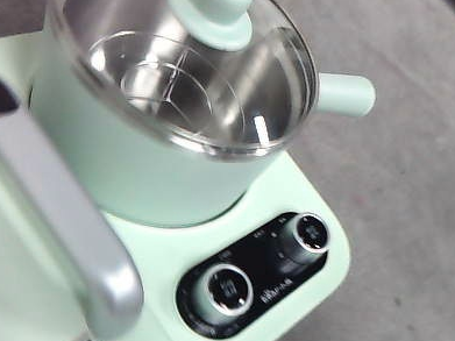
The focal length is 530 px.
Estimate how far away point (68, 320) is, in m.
0.251
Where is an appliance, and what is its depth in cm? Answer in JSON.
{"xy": [26, 274], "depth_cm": 25.2}
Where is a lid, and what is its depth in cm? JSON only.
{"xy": [203, 29], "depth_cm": 28.1}
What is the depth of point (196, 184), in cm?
29.9
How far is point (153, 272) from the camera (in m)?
0.321
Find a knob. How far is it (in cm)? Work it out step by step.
Position in the image: (222, 291)
Opposite edges: (200, 316), (245, 272)
Size in pixels = sqrt((245 - 200)^2 + (316 - 272)^2) = 63 px
True size ≈ 3.8 cm
Depth = focal length * true size / size in pixels = 530 * 3.8 / 63 = 32.0 cm
